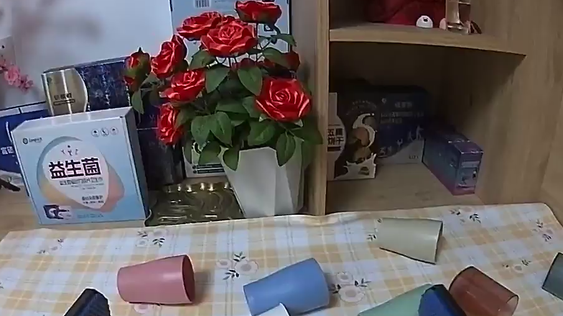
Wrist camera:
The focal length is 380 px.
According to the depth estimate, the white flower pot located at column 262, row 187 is 68.8 cm from the camera.
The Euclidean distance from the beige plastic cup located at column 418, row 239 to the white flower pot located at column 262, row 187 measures 28.8 cm.
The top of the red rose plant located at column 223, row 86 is 37.2 cm above the work surface.
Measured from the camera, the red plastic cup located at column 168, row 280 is 50.1 cm away.
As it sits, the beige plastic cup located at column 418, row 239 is 6.7 cm tall.
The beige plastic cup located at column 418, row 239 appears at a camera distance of 57.2 cm.
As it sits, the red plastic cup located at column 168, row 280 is 7.0 cm tall.
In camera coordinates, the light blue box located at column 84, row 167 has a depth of 72.7 cm.
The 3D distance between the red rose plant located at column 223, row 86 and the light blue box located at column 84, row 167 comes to 35.6 cm.
